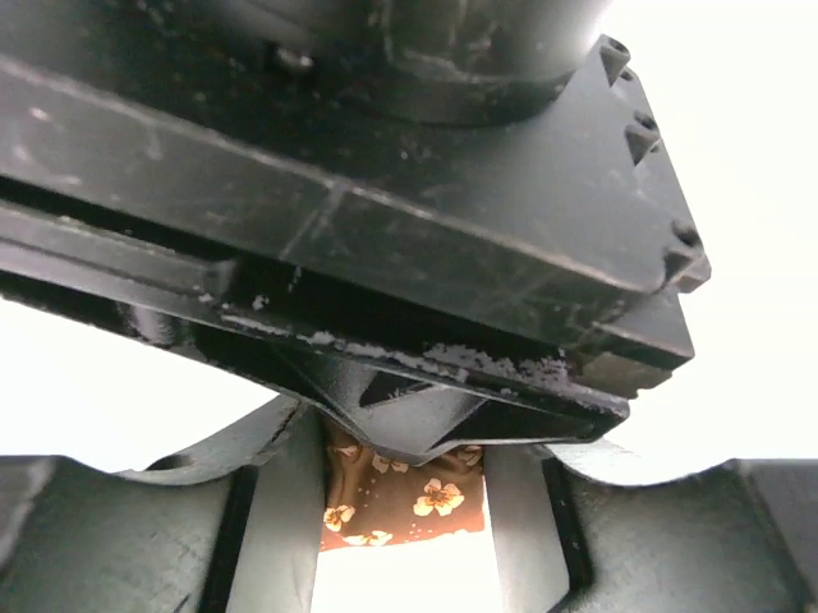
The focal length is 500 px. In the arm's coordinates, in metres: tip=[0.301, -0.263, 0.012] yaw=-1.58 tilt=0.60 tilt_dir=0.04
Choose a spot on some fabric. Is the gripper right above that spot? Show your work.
Fabric: pixel (385, 501)
Where the gripper would land: (407, 369)
Offset right in the picture ≈ -0.004 m
Offset up in the picture ≈ -0.019 m
Picture right, in the arm's axes = (cos(yaw), sin(yaw)) = (cos(-1.58), sin(-1.58)) = (-0.009, -1.000)
Picture up, in the arm's axes = (-sin(yaw), cos(yaw)) = (1.000, -0.009)
Move = offset right · picture right + offset up · picture up = -0.004 · (-0.009, -1.000) + (-0.019) · (1.000, -0.009) = (-0.019, 0.004) m
New position = tip + move = (0.301, -0.263) + (-0.019, 0.004) = (0.282, -0.259) m
Distance to move = √((-0.019)² + 0.004²) = 0.019 m
Lined up (within 0.02 m)? 0.019 < 0.02, so yes
